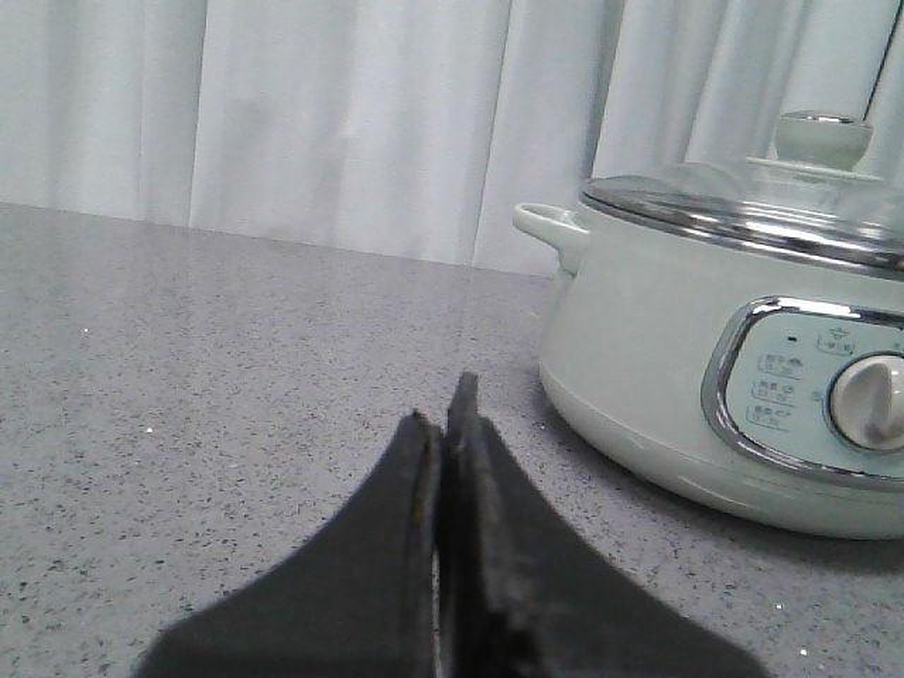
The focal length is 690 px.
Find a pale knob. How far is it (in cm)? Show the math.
Location: (824, 137)
Opposite edges: (818, 165), (826, 115)
Apparent span = √((826 - 818)² + (165 - 115)²) = 51 px
Physical span ≈ 2.5 cm
Distance from the camera = focal length · physical span / apparent span = 690 · 2.5 / 51 = 33.8 cm
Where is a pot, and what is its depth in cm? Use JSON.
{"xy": [678, 353], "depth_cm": 31.2}
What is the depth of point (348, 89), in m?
0.737
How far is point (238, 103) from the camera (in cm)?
73.0
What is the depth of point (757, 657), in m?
0.245
